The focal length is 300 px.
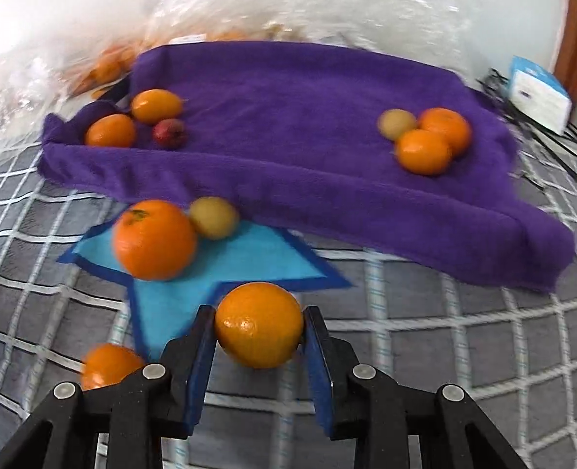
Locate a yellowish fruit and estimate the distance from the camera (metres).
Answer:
(213, 216), 0.151 metres

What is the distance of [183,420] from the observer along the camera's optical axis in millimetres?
58

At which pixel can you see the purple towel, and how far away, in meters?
[302,110], 0.235 meters

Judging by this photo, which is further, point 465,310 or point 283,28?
point 283,28

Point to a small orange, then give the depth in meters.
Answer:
(108, 365), 0.096 meters

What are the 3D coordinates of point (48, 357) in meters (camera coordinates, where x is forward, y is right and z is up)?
(0.111, -0.124, -0.066)

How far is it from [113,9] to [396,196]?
1.662ft

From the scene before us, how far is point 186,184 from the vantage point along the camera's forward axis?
159 mm

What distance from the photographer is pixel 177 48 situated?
28.1cm

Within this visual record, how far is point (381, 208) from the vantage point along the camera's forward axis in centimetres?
14.1

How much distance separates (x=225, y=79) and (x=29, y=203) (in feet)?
0.728

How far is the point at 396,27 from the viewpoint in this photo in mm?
303

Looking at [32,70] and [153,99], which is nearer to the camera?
[153,99]

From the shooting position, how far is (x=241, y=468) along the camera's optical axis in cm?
9.4

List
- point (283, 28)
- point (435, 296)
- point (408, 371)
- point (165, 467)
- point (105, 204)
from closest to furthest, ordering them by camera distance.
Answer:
point (165, 467), point (408, 371), point (435, 296), point (105, 204), point (283, 28)

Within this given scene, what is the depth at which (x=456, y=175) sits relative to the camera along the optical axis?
189 millimetres

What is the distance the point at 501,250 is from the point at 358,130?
0.448 ft

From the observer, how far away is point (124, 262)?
5.09 inches

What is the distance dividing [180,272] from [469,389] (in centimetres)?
15.9

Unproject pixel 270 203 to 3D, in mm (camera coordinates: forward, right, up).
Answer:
(155, -9, 16)
